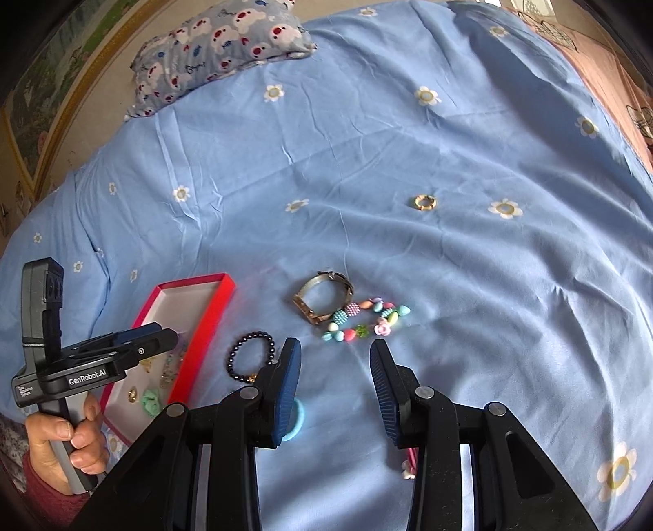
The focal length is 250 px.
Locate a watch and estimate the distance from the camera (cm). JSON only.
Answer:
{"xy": [322, 297], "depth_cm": 27.3}

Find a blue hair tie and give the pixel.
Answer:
(298, 422)

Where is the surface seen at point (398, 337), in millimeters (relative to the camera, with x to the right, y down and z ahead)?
(57, 49, 205)

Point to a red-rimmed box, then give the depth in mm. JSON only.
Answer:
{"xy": [211, 310], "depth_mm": 308}

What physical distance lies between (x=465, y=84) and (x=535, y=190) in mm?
273

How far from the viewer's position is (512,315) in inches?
6.56

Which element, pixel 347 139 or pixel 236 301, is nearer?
pixel 236 301

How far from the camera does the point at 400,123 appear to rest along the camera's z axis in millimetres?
392

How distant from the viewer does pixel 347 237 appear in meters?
0.313

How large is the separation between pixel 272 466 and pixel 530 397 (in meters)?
0.199

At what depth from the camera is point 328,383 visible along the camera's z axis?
7.86 inches

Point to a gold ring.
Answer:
(424, 201)

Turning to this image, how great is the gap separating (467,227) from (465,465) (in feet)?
0.764

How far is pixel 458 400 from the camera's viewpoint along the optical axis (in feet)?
0.477

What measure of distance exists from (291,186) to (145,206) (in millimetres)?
448

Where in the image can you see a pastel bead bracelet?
(368, 320)

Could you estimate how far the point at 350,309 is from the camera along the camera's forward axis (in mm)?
237

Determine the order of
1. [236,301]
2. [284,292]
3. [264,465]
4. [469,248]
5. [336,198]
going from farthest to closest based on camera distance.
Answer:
[336,198]
[236,301]
[284,292]
[469,248]
[264,465]

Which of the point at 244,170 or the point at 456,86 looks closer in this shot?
the point at 456,86

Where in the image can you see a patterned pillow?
[220, 45]

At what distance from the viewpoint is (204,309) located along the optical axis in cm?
34.7

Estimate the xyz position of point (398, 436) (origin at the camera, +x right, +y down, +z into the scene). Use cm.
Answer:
(2.1, 4.9, 6.6)

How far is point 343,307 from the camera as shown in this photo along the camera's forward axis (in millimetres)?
247
